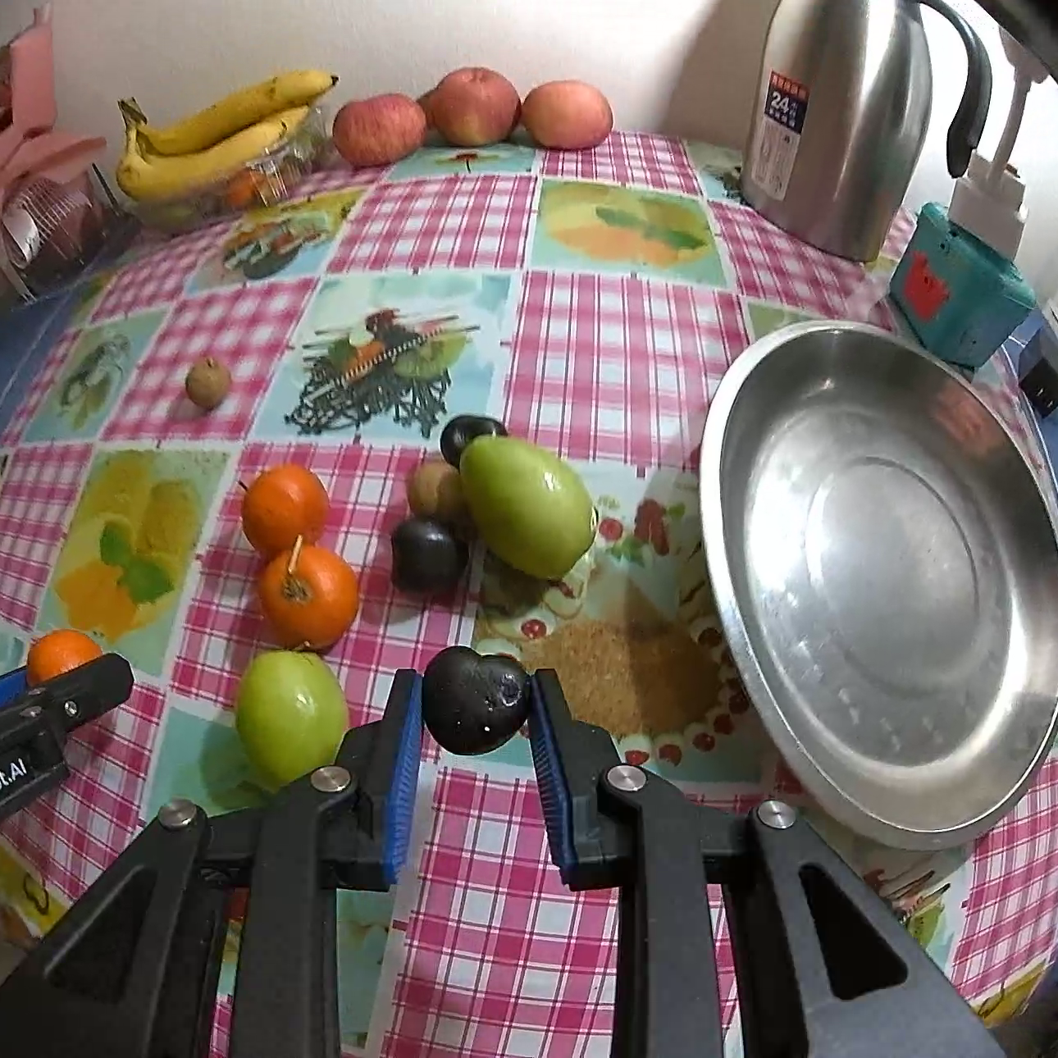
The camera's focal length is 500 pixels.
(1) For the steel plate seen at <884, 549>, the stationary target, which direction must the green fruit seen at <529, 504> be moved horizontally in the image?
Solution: right
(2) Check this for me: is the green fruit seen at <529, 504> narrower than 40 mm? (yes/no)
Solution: No.
